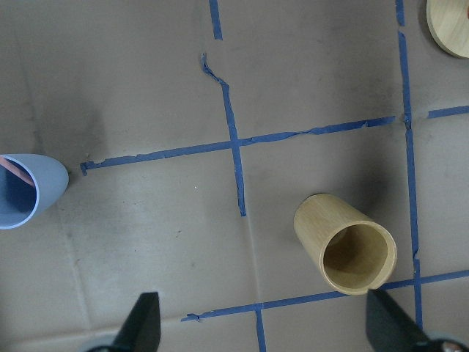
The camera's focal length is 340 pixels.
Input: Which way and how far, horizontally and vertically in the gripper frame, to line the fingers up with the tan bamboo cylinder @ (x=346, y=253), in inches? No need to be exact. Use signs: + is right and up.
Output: (+5, -3)
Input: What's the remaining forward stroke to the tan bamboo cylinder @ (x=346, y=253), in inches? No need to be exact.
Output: 11
